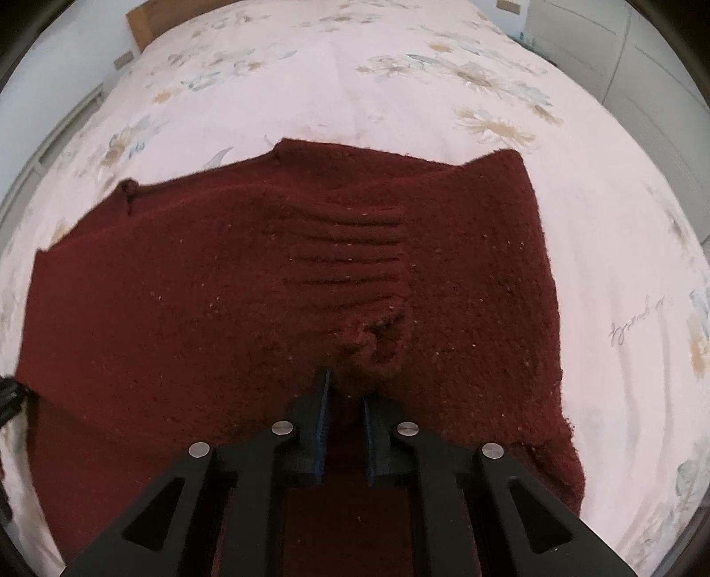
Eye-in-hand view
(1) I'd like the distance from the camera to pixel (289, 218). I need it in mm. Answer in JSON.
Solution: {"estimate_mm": 140}
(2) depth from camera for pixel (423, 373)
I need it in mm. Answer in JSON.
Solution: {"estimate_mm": 115}
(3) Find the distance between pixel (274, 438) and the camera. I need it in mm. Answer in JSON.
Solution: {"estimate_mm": 70}
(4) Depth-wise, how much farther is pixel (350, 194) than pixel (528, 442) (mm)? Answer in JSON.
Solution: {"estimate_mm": 57}
